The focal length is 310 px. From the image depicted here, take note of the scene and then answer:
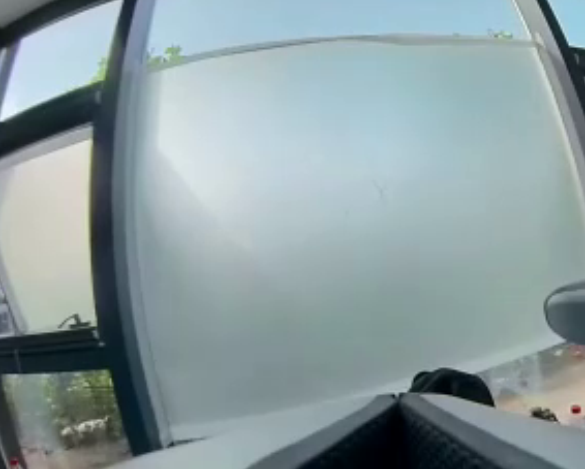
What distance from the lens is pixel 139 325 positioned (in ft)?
3.05

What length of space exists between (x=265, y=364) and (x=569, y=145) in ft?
4.38

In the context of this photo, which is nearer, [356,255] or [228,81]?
[356,255]

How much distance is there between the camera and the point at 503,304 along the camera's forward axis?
818 mm

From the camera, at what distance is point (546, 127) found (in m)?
0.88

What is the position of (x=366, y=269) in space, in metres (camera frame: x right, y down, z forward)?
(0.214, 0.104, 0.893)

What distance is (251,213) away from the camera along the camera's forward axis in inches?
37.96

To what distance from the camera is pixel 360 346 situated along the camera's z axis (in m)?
0.86

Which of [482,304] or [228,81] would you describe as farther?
[228,81]

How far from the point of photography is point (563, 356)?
770mm

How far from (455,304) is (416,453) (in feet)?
2.94

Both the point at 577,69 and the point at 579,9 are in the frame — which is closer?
the point at 577,69

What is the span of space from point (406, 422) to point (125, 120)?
3.851ft

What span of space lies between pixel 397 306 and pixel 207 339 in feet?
1.87

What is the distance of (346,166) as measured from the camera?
0.95 metres

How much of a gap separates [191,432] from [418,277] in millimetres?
849

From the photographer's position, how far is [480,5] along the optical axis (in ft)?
3.25

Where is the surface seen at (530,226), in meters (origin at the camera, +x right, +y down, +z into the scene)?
(0.783, -0.033, 0.840)

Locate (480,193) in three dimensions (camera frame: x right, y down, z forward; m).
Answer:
(0.599, -0.141, 0.878)

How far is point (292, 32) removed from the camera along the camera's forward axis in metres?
1.05

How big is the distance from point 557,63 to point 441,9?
1.710 feet
